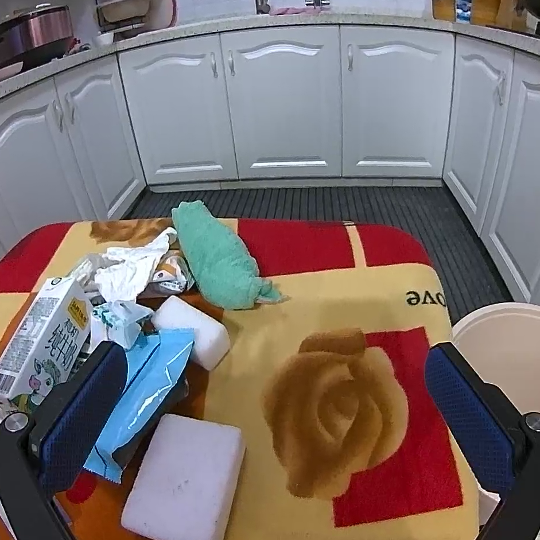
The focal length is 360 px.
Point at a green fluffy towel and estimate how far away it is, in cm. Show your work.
Location: (224, 269)
Edges: (194, 277), (243, 242)
Size in the image = sqrt((243 - 194)^2 + (277 - 242)^2) = 60 px
Physical size ≈ 5.3 cm
Depth = focal length * physical size / size in the image = 360 * 5.3 / 60 = 31.8 cm
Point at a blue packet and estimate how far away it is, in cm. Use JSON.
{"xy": [160, 370], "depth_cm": 22.7}
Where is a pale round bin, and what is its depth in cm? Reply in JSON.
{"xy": [533, 352], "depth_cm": 36.5}
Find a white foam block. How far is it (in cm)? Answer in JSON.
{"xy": [179, 502], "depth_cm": 15.8}
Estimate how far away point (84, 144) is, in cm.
109.8
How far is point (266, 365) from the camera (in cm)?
27.0
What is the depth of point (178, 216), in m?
0.340
